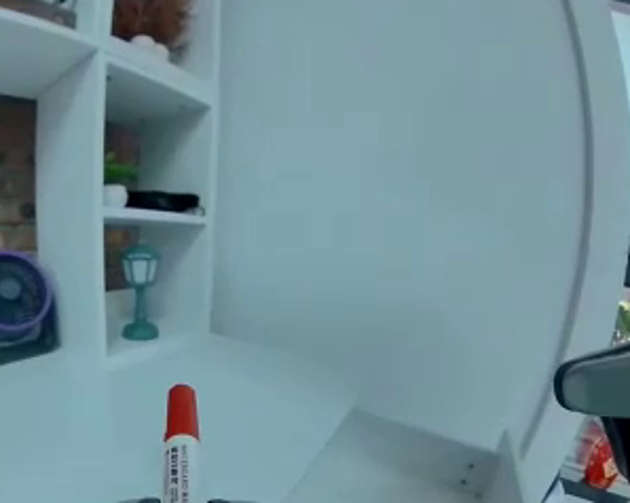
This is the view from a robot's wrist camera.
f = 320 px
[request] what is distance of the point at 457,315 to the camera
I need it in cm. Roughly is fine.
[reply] 70 cm
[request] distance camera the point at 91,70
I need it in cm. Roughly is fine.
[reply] 40 cm
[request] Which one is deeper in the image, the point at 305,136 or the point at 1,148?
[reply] the point at 305,136
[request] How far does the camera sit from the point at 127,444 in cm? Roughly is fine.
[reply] 24 cm
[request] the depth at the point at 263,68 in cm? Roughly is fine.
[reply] 84 cm
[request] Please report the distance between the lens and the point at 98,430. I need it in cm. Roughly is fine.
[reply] 25 cm
